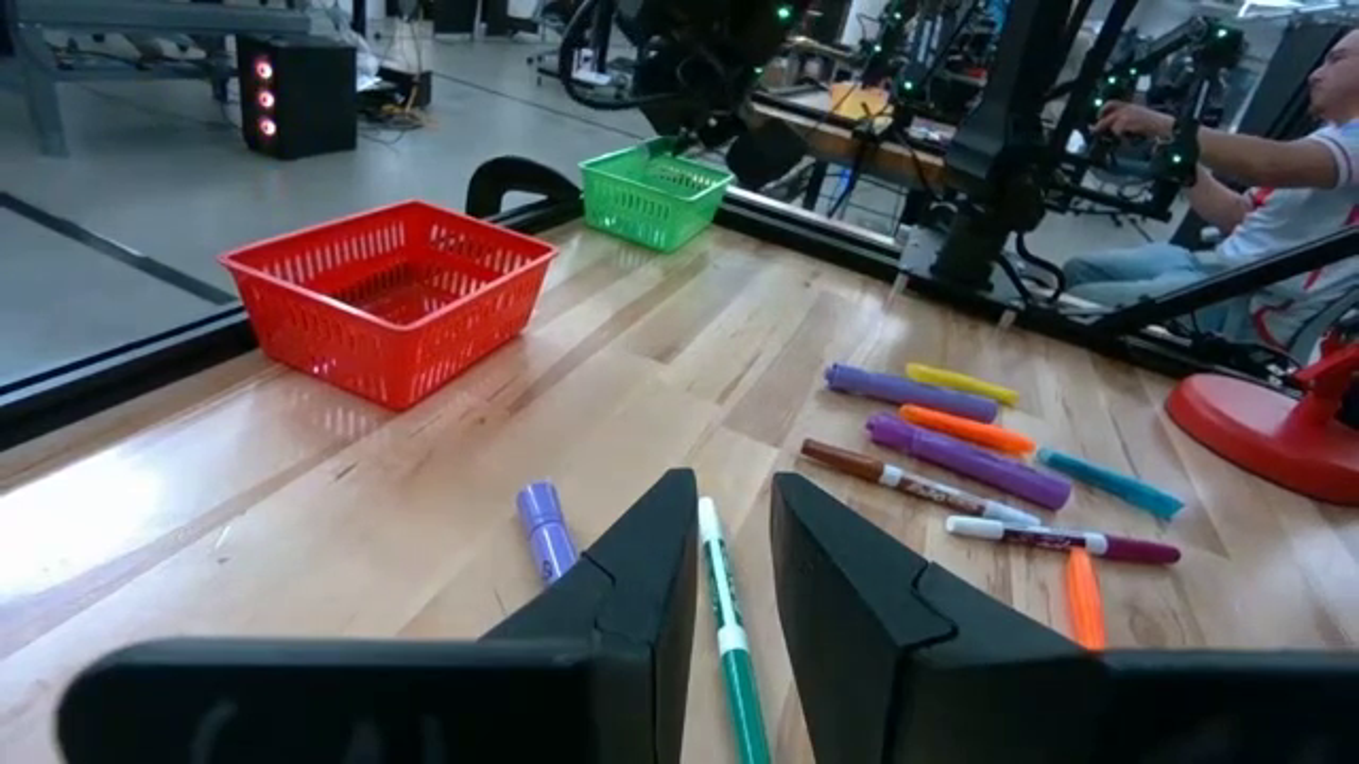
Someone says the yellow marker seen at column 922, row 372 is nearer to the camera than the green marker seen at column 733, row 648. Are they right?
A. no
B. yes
A.
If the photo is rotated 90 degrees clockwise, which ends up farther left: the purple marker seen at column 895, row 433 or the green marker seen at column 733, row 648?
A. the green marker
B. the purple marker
A.
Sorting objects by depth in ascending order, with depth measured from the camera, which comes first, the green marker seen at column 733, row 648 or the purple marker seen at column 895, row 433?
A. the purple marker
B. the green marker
B.
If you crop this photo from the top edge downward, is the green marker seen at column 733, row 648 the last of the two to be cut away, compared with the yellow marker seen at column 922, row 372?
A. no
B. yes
B.
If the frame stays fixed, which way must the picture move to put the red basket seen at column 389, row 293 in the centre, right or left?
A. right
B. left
A.
